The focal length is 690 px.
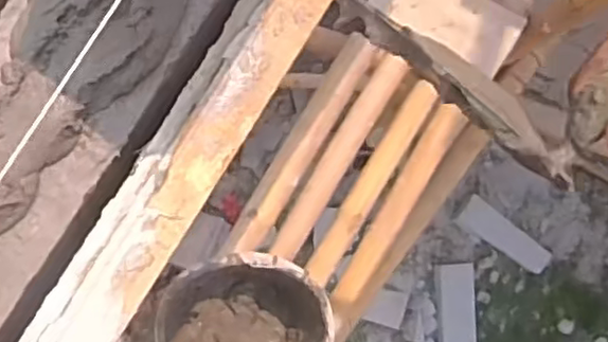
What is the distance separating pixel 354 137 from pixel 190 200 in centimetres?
99.6

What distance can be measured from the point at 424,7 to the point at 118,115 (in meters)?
1.118

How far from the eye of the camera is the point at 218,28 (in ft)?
1.280

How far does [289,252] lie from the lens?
4.402 ft

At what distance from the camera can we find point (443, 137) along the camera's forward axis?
56.26 inches

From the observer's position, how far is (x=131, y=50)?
36.6 centimetres

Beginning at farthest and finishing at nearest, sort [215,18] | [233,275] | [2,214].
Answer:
[233,275] > [215,18] > [2,214]

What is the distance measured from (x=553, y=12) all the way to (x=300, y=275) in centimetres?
71.7

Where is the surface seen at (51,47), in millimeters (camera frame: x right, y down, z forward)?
(-136, -66, 360)

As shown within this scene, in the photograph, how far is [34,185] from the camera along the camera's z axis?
35.9 cm

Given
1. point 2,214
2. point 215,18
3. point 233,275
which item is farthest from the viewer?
point 233,275

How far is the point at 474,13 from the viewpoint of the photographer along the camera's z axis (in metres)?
1.406

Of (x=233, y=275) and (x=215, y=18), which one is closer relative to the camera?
(x=215, y=18)

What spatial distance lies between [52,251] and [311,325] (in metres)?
0.881

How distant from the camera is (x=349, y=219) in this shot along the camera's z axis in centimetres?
136.1

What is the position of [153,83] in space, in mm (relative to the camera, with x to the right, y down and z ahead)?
(-85, -49, 382)

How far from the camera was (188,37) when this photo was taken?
387mm

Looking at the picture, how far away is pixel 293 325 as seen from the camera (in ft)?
4.157

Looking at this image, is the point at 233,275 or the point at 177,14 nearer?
the point at 177,14

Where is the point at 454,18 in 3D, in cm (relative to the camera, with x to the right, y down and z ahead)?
(28.2, -29.1, 141.0)

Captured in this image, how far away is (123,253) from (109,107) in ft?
0.264

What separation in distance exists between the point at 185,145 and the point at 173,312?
0.821 m
